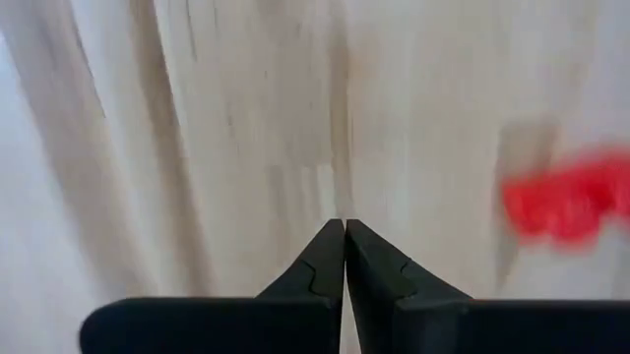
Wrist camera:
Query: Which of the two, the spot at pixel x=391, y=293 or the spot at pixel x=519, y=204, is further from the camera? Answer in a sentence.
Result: My answer is the spot at pixel x=519, y=204.
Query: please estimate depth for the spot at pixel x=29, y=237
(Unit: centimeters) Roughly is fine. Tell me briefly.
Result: Depth: 21 centimeters.
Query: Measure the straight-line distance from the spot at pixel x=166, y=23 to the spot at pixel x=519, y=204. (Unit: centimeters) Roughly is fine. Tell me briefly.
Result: Around 22 centimeters, point to point.
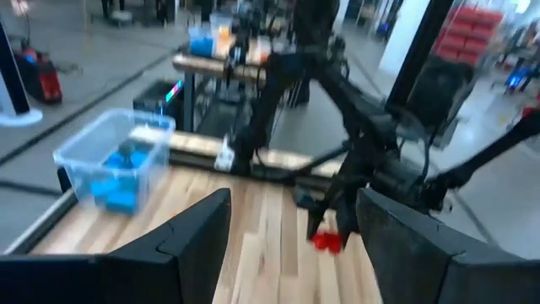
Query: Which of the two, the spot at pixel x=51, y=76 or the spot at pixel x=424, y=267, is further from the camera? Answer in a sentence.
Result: My answer is the spot at pixel x=51, y=76.
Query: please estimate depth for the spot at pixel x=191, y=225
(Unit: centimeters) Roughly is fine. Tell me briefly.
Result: Depth: 7 centimeters.
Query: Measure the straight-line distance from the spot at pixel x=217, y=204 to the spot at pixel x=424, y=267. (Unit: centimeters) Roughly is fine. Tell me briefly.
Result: Around 6 centimeters, point to point.
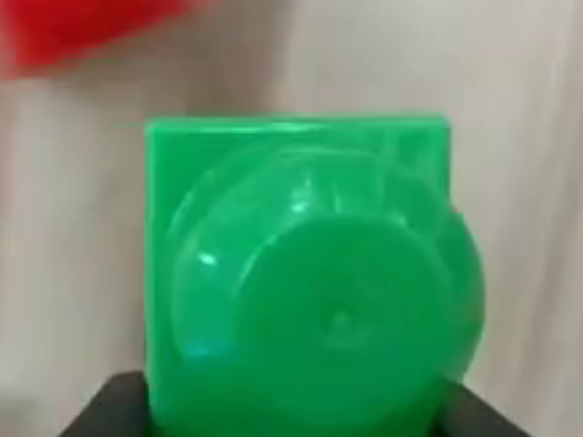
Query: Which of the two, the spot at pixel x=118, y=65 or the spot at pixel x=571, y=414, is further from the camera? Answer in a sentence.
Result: My answer is the spot at pixel x=571, y=414.
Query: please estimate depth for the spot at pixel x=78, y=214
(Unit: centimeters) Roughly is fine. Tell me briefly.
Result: Depth: 15 centimeters.
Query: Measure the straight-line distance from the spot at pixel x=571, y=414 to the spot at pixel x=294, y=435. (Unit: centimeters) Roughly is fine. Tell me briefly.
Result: Around 11 centimeters, point to point.
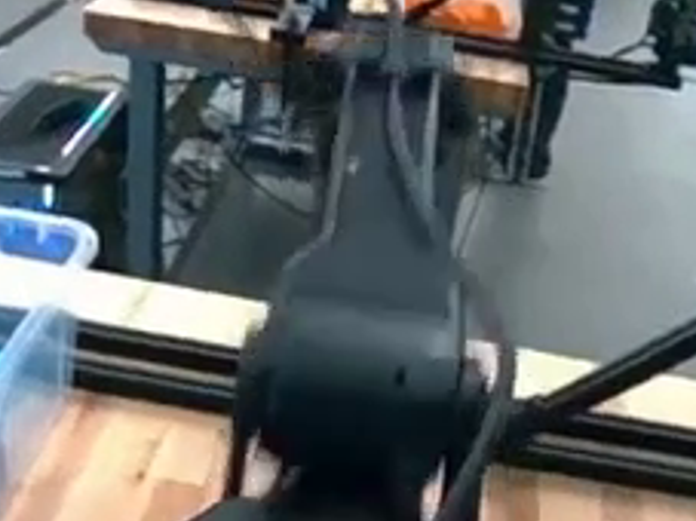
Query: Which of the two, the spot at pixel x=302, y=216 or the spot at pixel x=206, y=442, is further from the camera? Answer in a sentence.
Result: My answer is the spot at pixel x=302, y=216.
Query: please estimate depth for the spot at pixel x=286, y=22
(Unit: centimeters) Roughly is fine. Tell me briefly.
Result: Depth: 181 centimeters.
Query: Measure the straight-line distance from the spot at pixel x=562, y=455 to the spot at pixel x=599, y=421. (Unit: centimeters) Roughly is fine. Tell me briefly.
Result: Around 6 centimeters, point to point.
